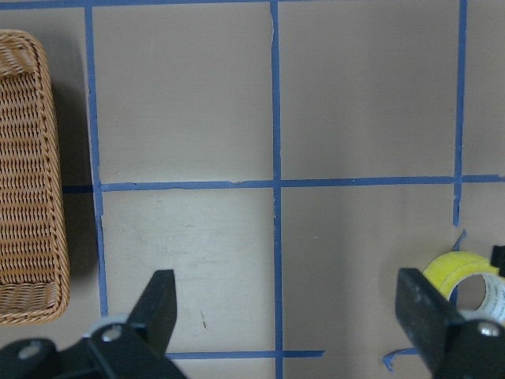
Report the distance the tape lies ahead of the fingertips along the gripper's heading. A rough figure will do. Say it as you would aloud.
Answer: twenty-nine centimetres
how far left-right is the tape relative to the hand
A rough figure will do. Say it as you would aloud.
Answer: twenty-three centimetres to the right
